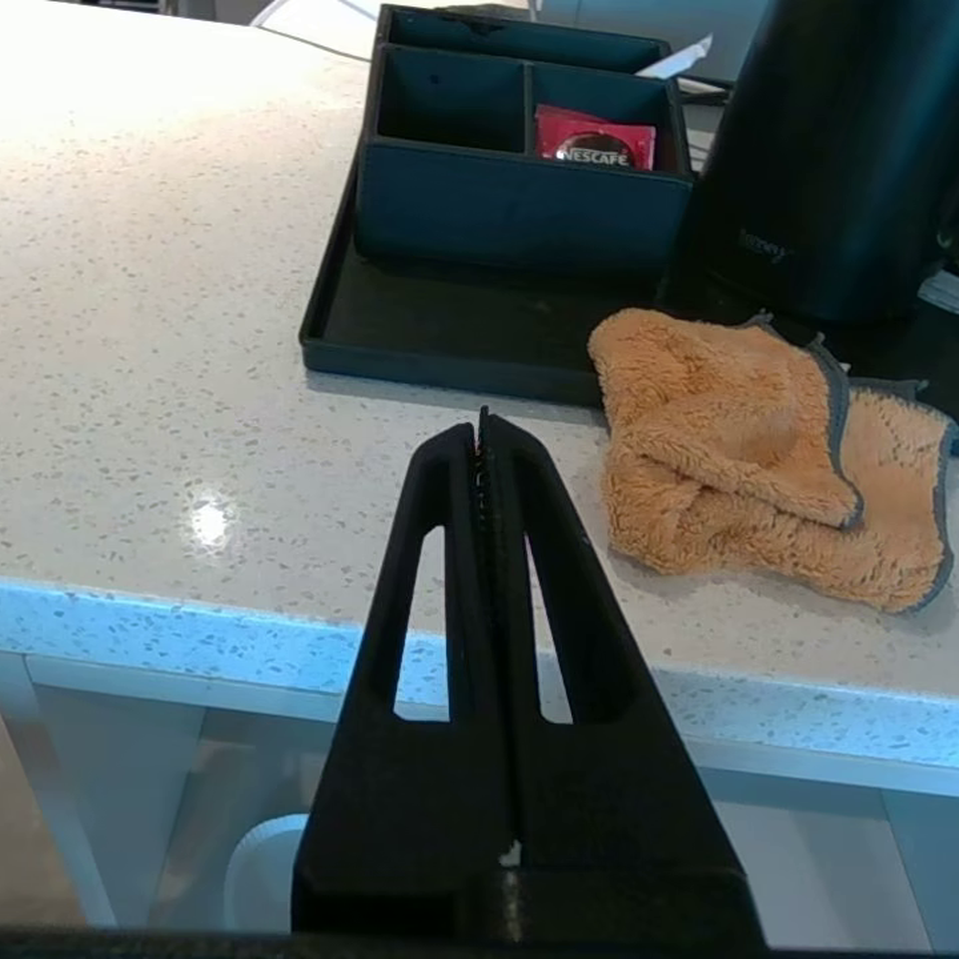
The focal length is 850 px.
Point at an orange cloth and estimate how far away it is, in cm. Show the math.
Position in the image: (750, 452)
Edge pixels: (608, 430), (943, 486)
Size in the image = √((943 - 608)² + (486 - 430)²) = 340 px
Real size ≈ 11.6 cm
Distance from the camera = focal length · real size / size in the image = 850 · 11.6 / 340 = 29.0 cm
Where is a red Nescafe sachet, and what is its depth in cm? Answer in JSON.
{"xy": [596, 137], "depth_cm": 44.0}
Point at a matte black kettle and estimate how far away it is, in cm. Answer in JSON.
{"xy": [858, 147], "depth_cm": 37.2}
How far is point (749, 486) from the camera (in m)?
0.270
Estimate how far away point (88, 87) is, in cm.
56.2
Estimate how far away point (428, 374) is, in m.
0.346
